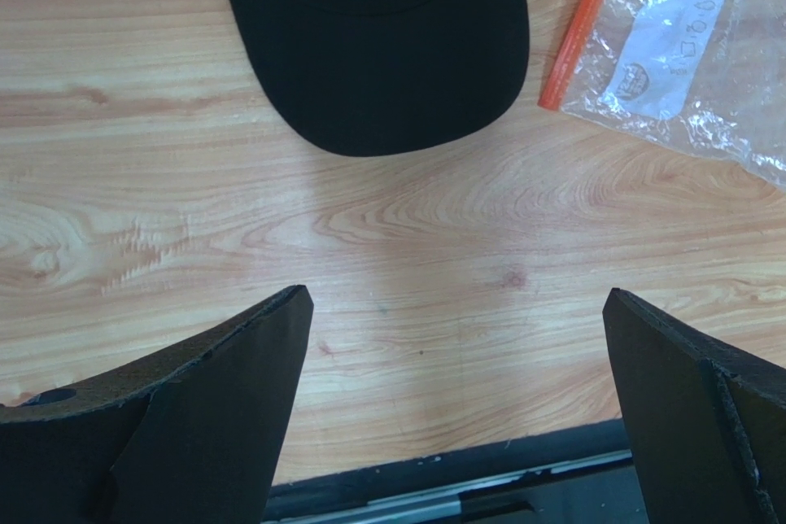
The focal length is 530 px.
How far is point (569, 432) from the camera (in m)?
0.388
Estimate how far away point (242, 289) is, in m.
0.326
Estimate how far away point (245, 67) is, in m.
0.307
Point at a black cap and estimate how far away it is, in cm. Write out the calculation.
Pixel: (377, 42)
Edge pixels: (245, 47), (529, 47)
Size in the image = 529 - 245 = 284 px
Actual size ~ 16.7 cm
Distance = focal length * actual size / size in the image = 530 * 16.7 / 284 = 31.2 cm
